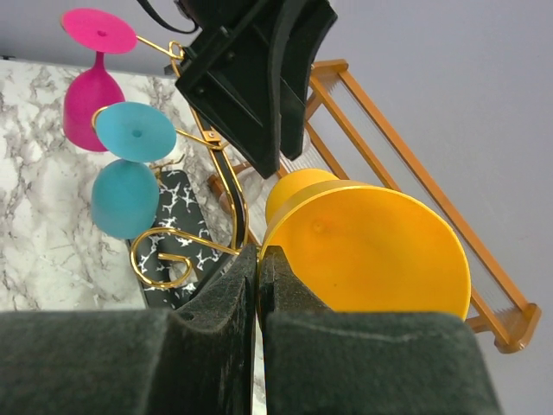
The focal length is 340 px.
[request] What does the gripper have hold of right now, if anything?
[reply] The gripper is holding a yellow-orange cup-shaped piece, like the bowl of a wine glass.
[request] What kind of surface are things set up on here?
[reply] A white marble-patterned surface
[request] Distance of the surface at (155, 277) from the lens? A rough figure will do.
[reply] 551 mm
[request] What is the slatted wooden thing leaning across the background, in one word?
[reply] Rack
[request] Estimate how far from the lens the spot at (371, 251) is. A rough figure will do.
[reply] 176 mm
